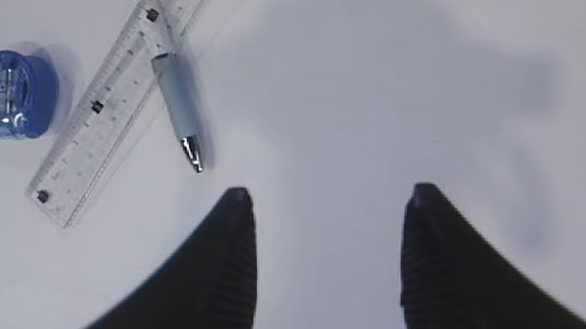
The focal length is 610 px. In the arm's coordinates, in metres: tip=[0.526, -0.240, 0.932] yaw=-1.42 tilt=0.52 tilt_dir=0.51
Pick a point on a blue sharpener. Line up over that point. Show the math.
Blue sharpener: pixel (12, 89)
Spot straight below the gripper: (382, 151)
Gap right in the picture: about -0.168 m
Gap up in the picture: about 0.029 m
Picture right, in the arm's axes = (cos(yaw), sin(yaw)) = (cos(-1.42), sin(-1.42)) = (0.150, -0.989)
Picture up, in the arm's axes = (-sin(yaw), cos(yaw)) = (0.989, 0.150)
Move = gap right * picture right + gap up * picture up = -0.168 * (0.150, -0.989) + 0.029 * (0.989, 0.150) = (0.003, 0.171) m
New position = tip + move = (0.526, -0.240) + (0.003, 0.171) = (0.529, -0.069) m
Distance to move = sqrt(0.003^2 + 0.171^2) = 0.171 m
Lined up before the move (within 0.02 m)? 0.171 >= 0.02, so no
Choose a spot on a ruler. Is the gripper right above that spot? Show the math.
Ruler: pixel (62, 186)
Spot straight below the gripper: (382, 151)
Gap right in the picture: about -0.150 m
Gap up in the picture: about -0.017 m
Picture right, in the arm's axes = (cos(yaw), sin(yaw)) = (cos(-1.42), sin(-1.42)) = (0.150, -0.989)
Picture up, in the arm's axes = (-sin(yaw), cos(yaw)) = (0.989, 0.150)
Move = gap right * picture right + gap up * picture up = -0.150 * (0.150, -0.989) + (-0.017) * (0.989, 0.150) = (-0.039, 0.146) m
New position = tip + move = (0.526, -0.240) + (-0.039, 0.146) = (0.487, -0.094) m
Distance to move = sqrt((-0.039)^2 + 0.146^2) = 0.151 m
Lined up (within 0.02 m)? 0.151 >= 0.02, so no
